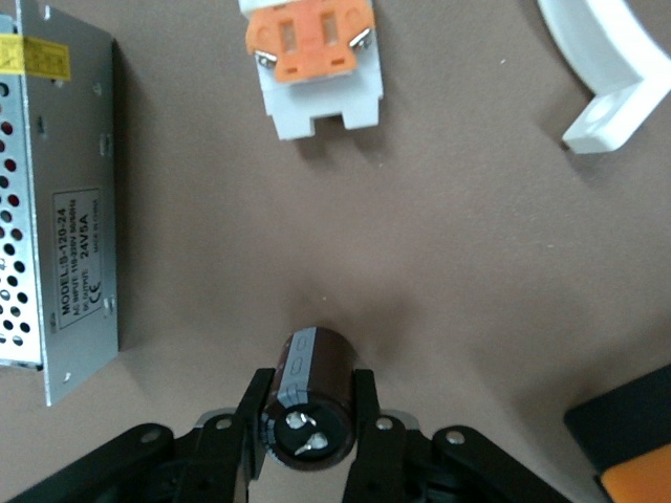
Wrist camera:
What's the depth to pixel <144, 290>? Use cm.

The camera is 16.5 cm from pixel <144, 290>.

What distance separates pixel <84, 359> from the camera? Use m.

Close to 0.152 m.

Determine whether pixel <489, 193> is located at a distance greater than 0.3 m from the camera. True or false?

False

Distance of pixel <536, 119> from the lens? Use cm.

Around 13.6 cm.

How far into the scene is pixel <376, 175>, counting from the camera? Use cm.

Pixel <376, 175> sits about 14.5 cm away.

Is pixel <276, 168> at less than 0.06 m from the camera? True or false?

False

